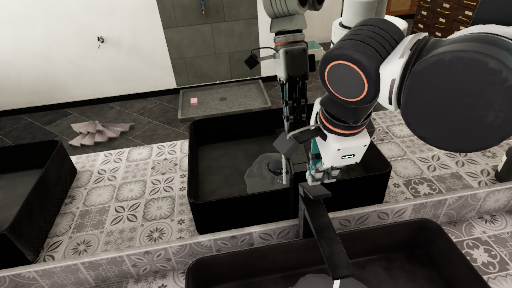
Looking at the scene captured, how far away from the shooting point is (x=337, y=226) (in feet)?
2.511

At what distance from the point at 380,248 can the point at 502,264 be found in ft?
0.963

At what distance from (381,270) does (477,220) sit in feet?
1.134

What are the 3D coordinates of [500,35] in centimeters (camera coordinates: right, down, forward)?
(19.8, -8.8, 24.8)

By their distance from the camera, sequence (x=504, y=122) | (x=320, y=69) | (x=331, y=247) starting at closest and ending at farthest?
(x=504, y=122)
(x=320, y=69)
(x=331, y=247)

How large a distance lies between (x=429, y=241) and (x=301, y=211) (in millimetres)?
310

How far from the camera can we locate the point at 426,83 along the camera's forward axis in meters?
0.251

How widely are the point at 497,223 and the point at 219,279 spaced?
0.740 metres

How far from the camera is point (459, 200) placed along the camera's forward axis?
784mm

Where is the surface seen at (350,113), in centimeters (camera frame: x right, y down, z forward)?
(10.6, -3.4, 34.6)

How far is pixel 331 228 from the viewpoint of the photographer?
56.5cm

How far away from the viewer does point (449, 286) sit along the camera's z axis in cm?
65.1

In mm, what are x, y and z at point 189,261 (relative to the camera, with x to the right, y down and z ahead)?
(-163, 288, 751)

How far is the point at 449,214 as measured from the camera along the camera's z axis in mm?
814

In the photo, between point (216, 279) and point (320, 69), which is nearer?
point (320, 69)

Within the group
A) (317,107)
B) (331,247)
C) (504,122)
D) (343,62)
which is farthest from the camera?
(331,247)

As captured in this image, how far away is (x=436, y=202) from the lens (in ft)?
2.538

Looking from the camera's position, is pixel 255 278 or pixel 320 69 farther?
pixel 255 278

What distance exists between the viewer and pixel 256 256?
65.5 centimetres

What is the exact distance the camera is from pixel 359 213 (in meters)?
0.749

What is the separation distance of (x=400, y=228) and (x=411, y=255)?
99 mm

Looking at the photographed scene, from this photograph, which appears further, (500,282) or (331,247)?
(500,282)

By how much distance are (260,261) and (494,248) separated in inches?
23.07
